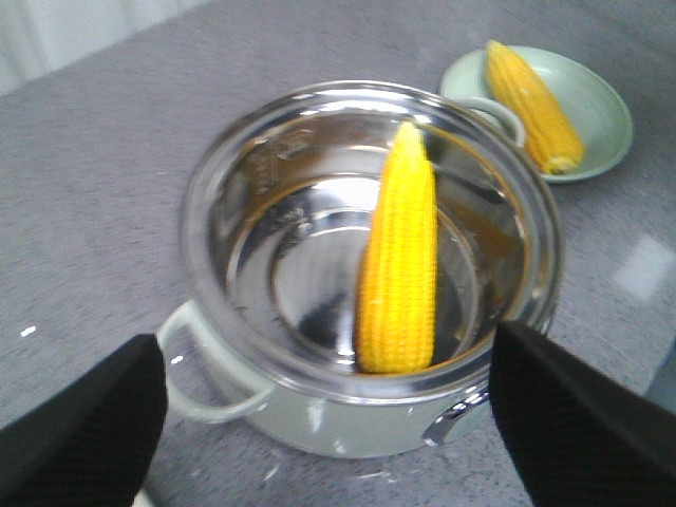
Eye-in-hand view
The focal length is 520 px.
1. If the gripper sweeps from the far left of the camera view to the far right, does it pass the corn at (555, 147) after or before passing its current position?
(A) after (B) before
A
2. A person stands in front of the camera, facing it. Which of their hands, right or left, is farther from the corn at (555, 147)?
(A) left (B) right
B
